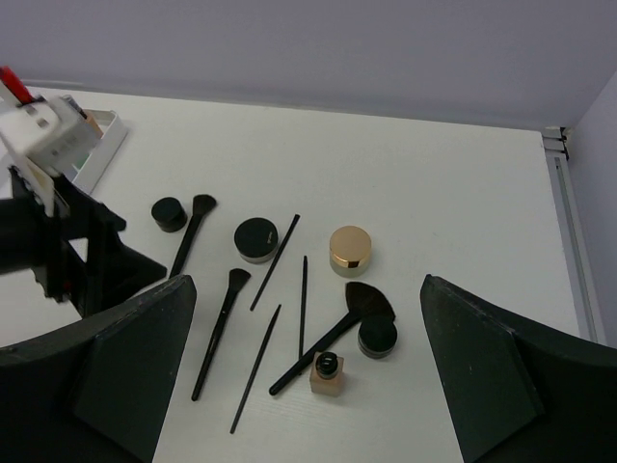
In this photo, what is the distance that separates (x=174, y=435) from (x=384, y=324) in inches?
10.67

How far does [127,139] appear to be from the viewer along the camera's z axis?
68.7 centimetres

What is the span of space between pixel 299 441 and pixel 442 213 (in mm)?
366

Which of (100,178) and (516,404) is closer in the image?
(516,404)

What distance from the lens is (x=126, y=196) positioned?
0.617 meters

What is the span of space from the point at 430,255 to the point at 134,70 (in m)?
0.654

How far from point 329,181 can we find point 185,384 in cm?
35.6

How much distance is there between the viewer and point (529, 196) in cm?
57.7

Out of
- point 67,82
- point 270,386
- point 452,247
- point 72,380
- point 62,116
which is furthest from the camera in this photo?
point 67,82

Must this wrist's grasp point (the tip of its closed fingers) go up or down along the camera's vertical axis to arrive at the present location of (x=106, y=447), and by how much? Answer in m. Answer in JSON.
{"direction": "down", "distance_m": 0.029}

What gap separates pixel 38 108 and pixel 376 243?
421 mm

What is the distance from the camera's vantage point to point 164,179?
63.0cm

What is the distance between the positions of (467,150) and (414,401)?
0.411 meters

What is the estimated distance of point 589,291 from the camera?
0.509m

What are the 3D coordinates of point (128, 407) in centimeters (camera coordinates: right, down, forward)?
(-4.6, 4.6, 9.7)

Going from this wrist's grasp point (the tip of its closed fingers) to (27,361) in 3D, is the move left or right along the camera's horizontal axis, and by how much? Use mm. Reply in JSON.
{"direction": "left", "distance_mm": 49}

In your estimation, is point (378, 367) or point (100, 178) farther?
point (100, 178)

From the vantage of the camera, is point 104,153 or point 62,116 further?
point 104,153

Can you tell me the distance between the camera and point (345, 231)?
1.658 ft

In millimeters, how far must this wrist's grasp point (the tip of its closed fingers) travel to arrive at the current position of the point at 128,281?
229

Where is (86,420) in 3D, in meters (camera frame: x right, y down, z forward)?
(-0.046, 0.040, 0.079)

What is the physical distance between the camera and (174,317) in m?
0.129

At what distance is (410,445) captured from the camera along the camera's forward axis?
409mm

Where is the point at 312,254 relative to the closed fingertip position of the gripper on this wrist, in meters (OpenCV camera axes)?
(0.011, 0.013, 0.392)

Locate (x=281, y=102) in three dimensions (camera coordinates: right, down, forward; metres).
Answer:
(-0.047, -0.248, 0.740)

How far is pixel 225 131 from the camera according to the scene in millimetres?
685

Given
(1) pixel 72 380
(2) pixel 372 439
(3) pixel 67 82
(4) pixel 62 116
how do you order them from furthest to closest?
1. (3) pixel 67 82
2. (2) pixel 372 439
3. (4) pixel 62 116
4. (1) pixel 72 380
